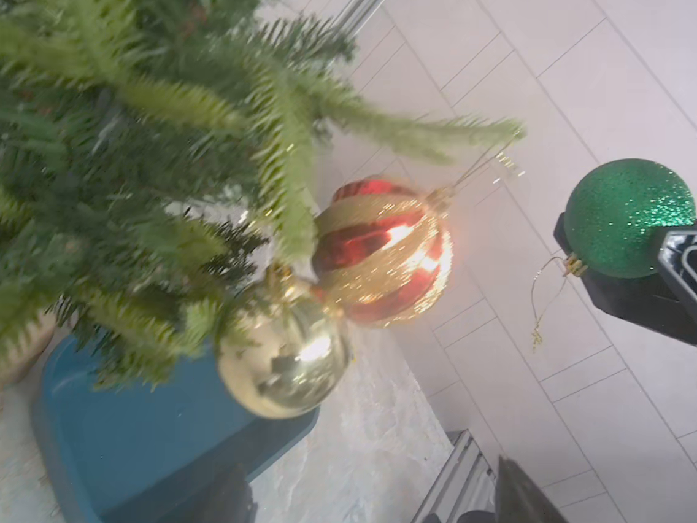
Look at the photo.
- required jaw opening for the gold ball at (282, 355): 51 millimetres.
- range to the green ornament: 192 millimetres.
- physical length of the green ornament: 59 millimetres.
